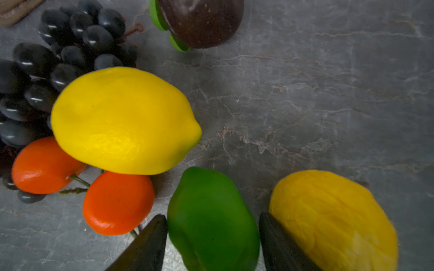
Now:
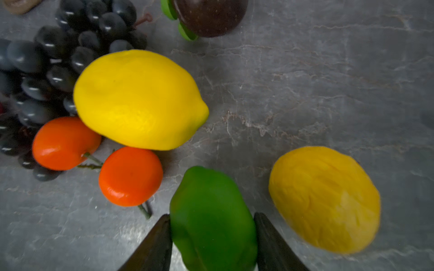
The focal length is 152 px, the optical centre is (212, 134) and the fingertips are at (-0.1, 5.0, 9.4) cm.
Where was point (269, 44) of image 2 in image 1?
[268, 53]
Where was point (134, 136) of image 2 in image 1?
[117, 164]
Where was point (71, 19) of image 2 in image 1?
[53, 33]
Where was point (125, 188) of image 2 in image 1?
[111, 217]
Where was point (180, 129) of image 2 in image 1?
[169, 154]
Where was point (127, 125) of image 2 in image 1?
[108, 154]
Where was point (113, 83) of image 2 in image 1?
[91, 108]
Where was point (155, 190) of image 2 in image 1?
[147, 213]
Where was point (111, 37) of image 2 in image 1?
[96, 51]
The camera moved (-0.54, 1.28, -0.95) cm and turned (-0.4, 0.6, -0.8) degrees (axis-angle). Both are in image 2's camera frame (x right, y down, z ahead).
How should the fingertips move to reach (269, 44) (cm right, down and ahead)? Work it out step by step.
Match in image 1: (268, 53)
Lens distortion: small
Corrected for the turn = (268, 53) rotated by (0.4, -0.6, 0.8) degrees = (268, 53)
Parallax in y = 53 - 44 = 9 px, too small to triangulate
Estimated depth ≈ 13.5 cm
Right of the camera ≈ 5.1 cm
Down from the camera ≈ -7.5 cm
Offset = (right, down, depth) - fingertips = (5.1, -7.5, 13.5) - (-0.1, 5.0, 9.4) = (5.2, -12.5, 4.1) cm
Between the fingers? no
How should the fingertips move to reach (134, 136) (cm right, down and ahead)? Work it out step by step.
Match in image 1: (117, 164)
Lens distortion: small
Corrected for the turn = (117, 164) rotated by (0.4, -0.6, 0.8) degrees = (114, 162)
Parallax in y = 162 - 136 = 26 px
Pixels from centre = 162 - 134 = 28 px
Depth = (focal length · move down - pixels from centre · move ahead) / parallax = (152 · 1.28 - 28 · (-0.95)) / 26 = (194.56 - (-26.6)) / 26 = 221.16 / 26 = 8.5 cm
Right of the camera = (x - centre x) · depth / focal length = (134 - 212) · 8.5 / 152 = -4.4 cm
Down from the camera = (y - centre y) · depth / focal length = (136 - 134) · 8.5 / 152 = 0.1 cm
Offset = (right, down, depth) - fingertips = (-4.4, 0.1, 8.5) - (-0.1, 5.0, 9.4) = (-4.3, -4.9, -0.9) cm
Between the fingers? no
